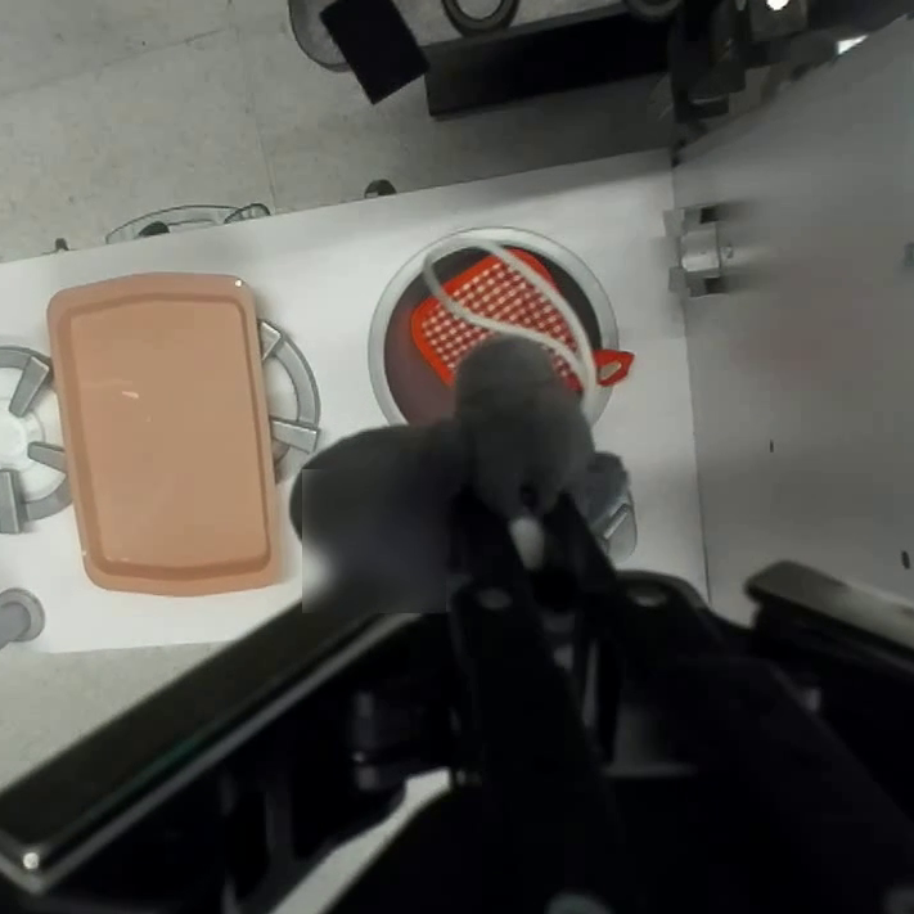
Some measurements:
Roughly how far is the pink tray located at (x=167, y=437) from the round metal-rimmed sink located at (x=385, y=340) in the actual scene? Somewhere around 16.6 centimetres.
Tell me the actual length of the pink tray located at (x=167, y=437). 22.6 centimetres.
